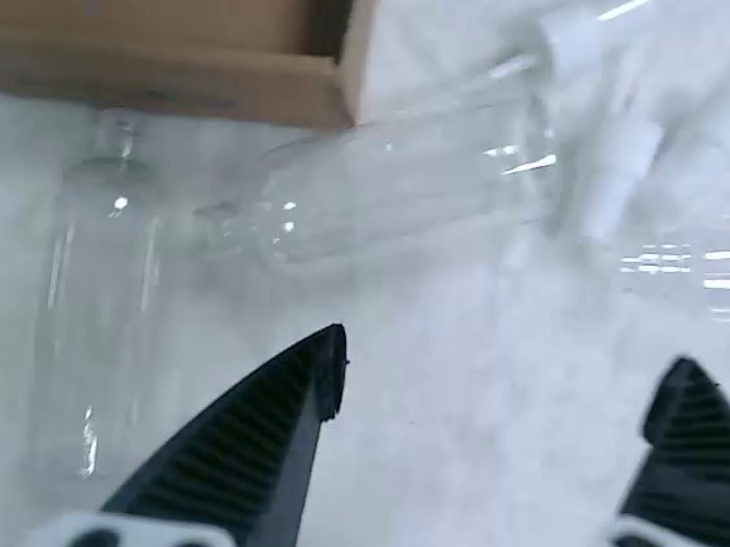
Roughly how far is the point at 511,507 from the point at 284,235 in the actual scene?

Roughly 4.9 inches

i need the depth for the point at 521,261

Roughly 8.1 inches

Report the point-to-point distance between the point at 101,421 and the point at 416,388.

Roughly 4.4 inches

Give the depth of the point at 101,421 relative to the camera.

Roughly 8.2 inches

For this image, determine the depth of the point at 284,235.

Roughly 8.4 inches

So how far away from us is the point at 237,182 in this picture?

Roughly 8.5 inches

